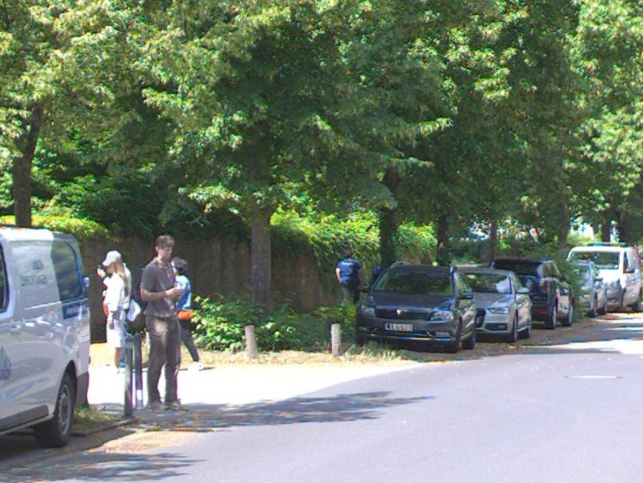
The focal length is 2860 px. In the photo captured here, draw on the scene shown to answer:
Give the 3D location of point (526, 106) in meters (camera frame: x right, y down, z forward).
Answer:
(4.06, -2.64, 56.68)

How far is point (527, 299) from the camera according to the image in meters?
55.8

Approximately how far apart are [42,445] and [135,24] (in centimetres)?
373

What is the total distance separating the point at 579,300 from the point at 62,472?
1732 inches

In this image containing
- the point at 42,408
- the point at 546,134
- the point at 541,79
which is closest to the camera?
the point at 42,408

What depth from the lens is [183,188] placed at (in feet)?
175

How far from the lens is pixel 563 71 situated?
2124 inches

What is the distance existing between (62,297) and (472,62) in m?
28.5

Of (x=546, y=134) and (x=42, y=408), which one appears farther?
(x=546, y=134)

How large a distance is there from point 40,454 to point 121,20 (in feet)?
14.1

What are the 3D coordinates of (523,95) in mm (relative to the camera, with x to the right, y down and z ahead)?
(3691, -2635, 52247)

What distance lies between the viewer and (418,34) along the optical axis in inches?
2040

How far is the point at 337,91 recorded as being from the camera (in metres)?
44.4

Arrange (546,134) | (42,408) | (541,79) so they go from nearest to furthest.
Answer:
(42,408)
(541,79)
(546,134)

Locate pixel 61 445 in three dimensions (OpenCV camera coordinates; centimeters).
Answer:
(-222, 173, 2448)

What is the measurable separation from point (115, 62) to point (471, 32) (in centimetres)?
2703

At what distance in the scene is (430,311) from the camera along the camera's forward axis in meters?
48.4

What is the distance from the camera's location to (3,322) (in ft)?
73.3

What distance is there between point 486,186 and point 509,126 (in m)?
1.97

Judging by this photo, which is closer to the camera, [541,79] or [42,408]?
[42,408]

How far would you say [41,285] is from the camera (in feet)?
77.1

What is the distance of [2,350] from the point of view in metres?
22.3

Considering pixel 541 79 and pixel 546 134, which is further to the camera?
pixel 546 134
